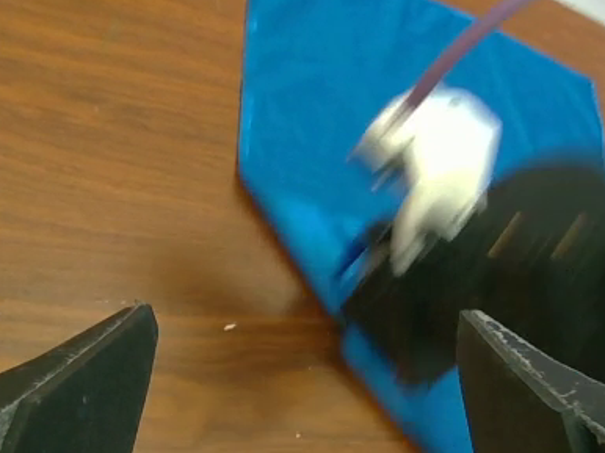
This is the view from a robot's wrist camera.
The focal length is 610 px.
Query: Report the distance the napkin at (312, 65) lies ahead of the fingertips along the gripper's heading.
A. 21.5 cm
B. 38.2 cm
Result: B.
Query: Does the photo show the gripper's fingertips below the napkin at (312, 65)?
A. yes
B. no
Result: A.
